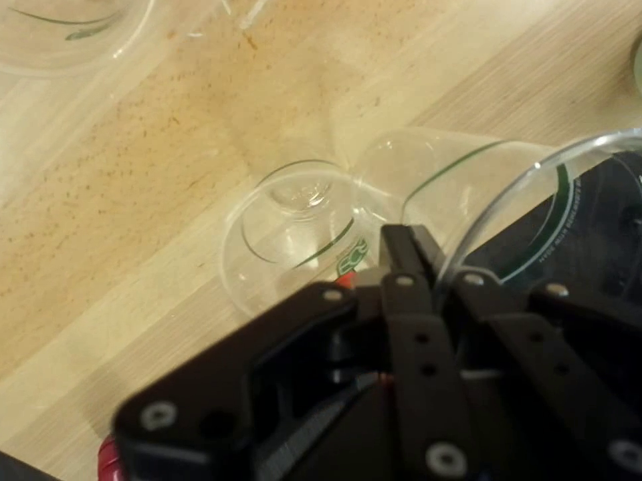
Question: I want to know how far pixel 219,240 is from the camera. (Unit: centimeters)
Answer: 36 cm

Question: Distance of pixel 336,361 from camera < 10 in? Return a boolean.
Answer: true

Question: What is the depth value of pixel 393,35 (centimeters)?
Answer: 31 cm

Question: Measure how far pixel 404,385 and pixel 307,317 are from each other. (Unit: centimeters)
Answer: 3 cm

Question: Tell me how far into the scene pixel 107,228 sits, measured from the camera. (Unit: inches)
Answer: 13 in

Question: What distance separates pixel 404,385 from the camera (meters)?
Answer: 0.08 m

